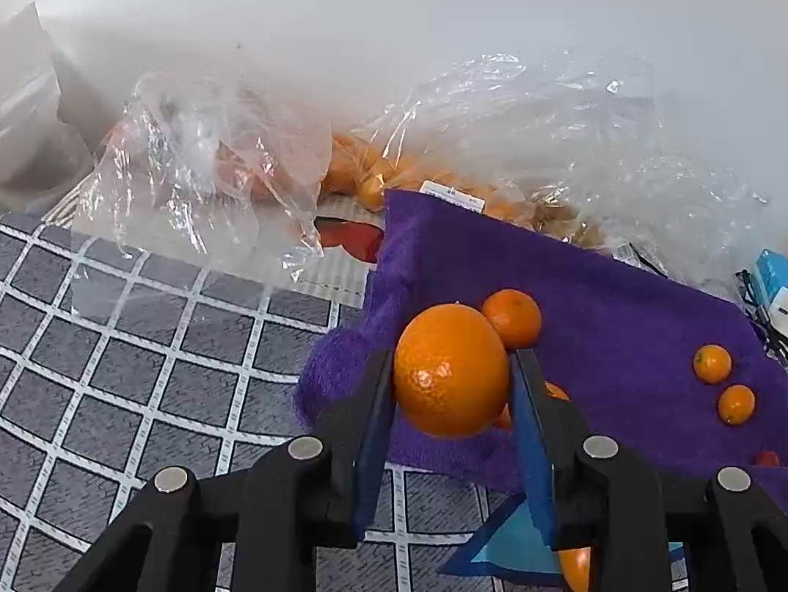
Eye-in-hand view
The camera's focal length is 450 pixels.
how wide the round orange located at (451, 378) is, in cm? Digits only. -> 2.8
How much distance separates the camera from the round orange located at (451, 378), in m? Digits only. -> 0.102
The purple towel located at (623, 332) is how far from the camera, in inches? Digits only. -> 13.6
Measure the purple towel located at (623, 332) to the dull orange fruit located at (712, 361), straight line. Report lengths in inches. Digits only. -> 3.2
